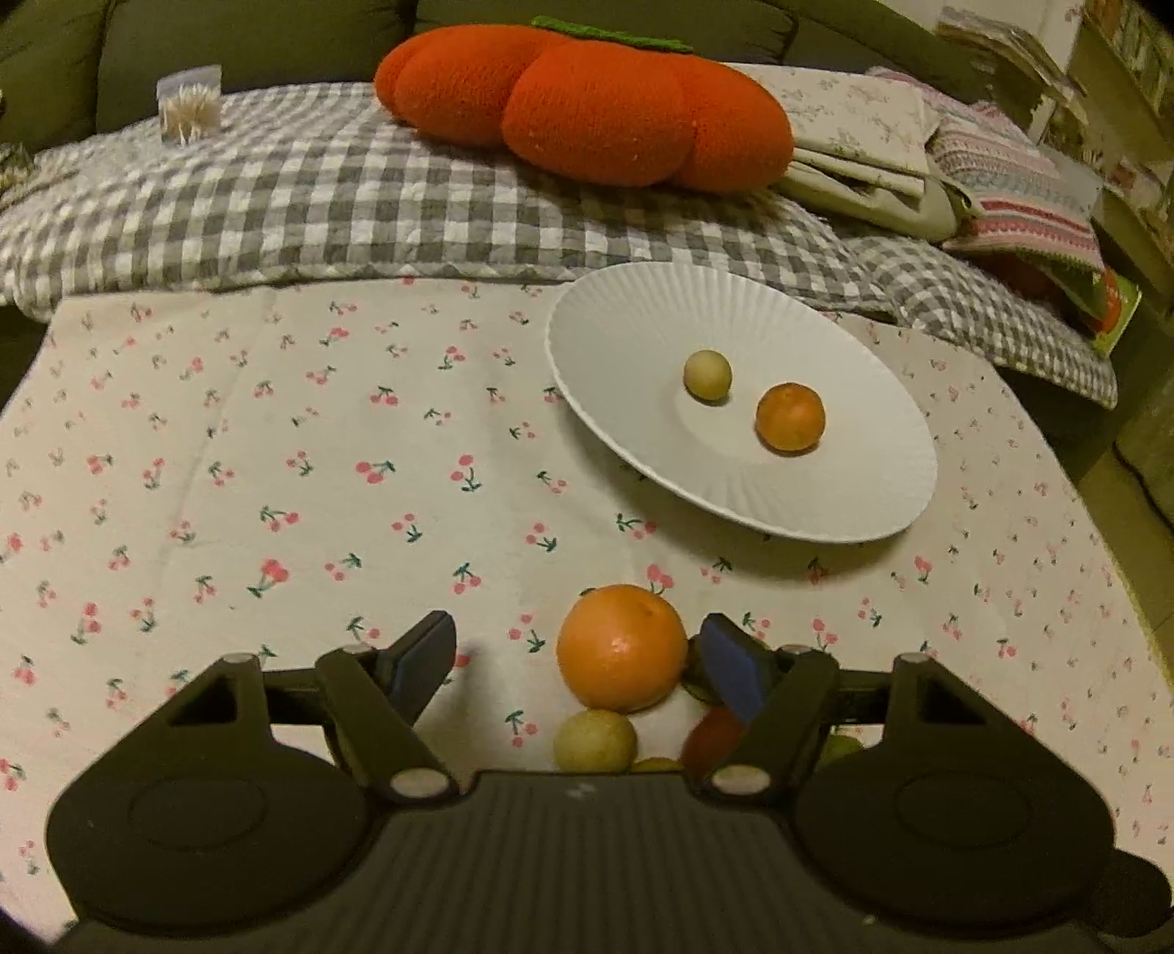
Operator: To reach the cherry-print cloth at (283, 475), does the large orange at (621, 647) need to go left or right, judging by the image?
Robot: left
Operator: To put the cherry-print cloth at (283, 475) at the large orange at (621, 647), which way in the frame must it move? Answer with up or down.
Robot: down
Operator: Hey, quick question: would the large orange at (621, 647) be narrow enough for the gripper if the fingers open to 0.03 meters? Write 1 for yes and 0 for no.
Robot: 0
Operator: Toward which side of the frame must the cherry-print cloth at (283, 475) be moved to get to the white plate at (621, 332)? Say left or right.
Robot: right
Operator: Which side is the cherry-print cloth at (283, 475) on compared to the small orange fruit at (789, 415) in the image, right or left?
Robot: left
Operator: For the small orange fruit at (789, 415) to reach the large orange at (621, 647), which depth direction relative to the camera is needed: farther or closer?
Robot: closer
